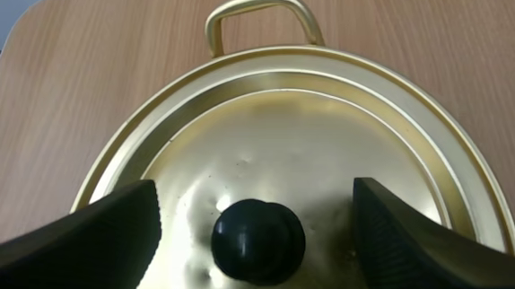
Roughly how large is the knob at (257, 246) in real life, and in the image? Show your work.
Physical size ≈ 2.4 cm
Endpoints: (248, 282), (268, 203)
Size in the image = sqrt((268 - 248)^2 + (282 - 203)^2) = 81 px
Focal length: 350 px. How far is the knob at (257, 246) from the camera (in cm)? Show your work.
Distance = focal length * physical size / size in the image = 350 * 2.4 / 81 = 10.4 cm
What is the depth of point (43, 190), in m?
0.248
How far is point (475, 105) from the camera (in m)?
0.207
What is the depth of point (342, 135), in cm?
14.3
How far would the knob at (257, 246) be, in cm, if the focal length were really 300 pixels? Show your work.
Distance = focal length * physical size / size in the image = 300 * 2.4 / 81 = 8.9 cm
